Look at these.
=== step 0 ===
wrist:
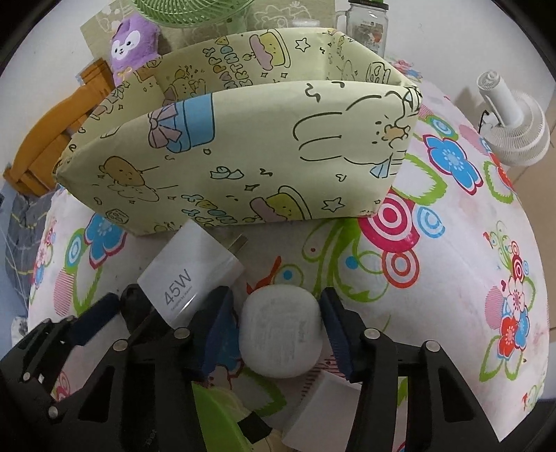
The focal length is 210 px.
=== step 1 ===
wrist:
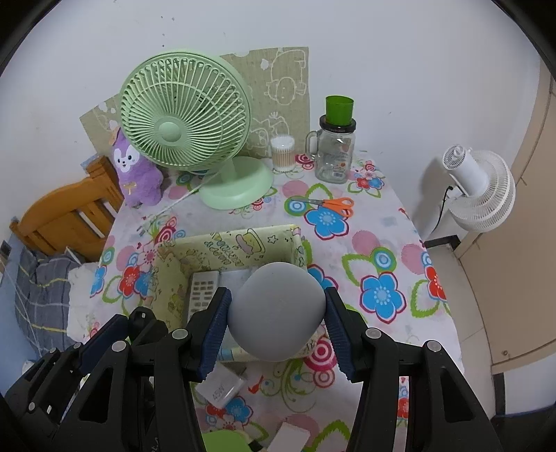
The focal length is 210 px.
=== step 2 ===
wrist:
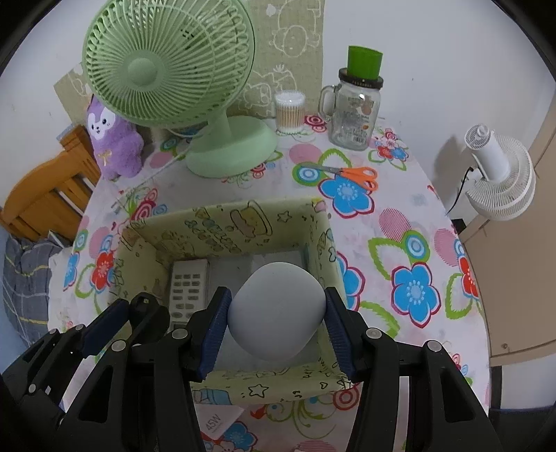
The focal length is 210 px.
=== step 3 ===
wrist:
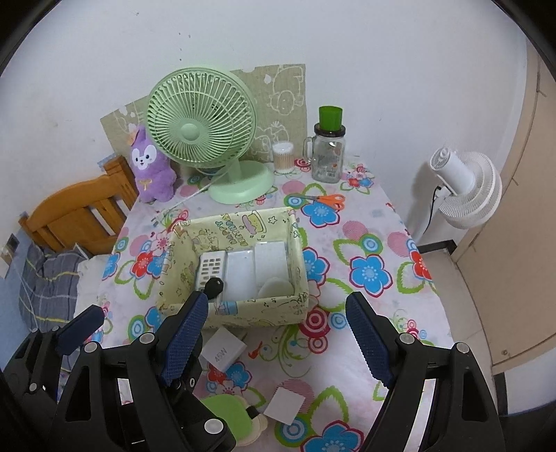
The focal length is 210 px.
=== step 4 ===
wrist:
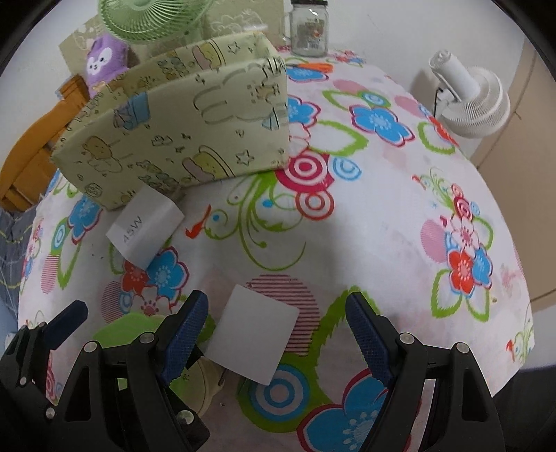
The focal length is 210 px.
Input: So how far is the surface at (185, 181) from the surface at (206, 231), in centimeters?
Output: 4.8
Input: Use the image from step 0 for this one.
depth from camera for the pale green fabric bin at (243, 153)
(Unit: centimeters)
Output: 8.1
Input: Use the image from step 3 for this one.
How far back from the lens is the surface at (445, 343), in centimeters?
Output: 24.1
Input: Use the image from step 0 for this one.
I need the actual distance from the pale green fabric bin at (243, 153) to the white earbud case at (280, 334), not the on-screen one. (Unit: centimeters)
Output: 8.6
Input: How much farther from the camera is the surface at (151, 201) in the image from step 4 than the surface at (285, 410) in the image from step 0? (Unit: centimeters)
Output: 4.5
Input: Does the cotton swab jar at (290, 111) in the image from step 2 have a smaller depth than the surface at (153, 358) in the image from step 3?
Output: no
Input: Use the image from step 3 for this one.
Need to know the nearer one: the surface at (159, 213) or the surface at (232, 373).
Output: surface at (232, 373)
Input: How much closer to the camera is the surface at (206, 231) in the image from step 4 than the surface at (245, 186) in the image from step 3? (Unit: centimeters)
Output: 34.5
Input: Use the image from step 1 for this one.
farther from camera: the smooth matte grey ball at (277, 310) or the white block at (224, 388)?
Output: white block
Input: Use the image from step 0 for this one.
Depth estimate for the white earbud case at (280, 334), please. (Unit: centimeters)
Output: 10.0
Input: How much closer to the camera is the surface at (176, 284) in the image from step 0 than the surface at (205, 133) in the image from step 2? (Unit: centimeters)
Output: 23.8
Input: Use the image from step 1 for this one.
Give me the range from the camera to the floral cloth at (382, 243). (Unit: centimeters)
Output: 35.2
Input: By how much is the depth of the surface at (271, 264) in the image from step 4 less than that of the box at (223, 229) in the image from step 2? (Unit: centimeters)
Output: 5.6
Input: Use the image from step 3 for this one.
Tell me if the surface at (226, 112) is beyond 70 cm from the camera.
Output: no
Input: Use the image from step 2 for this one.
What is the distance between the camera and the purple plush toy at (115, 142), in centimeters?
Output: 29.4
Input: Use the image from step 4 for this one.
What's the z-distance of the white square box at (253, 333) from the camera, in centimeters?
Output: 10.4
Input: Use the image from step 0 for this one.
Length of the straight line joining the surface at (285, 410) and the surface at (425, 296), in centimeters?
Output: 11.6
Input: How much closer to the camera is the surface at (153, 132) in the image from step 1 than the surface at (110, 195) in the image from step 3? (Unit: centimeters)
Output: 32.6
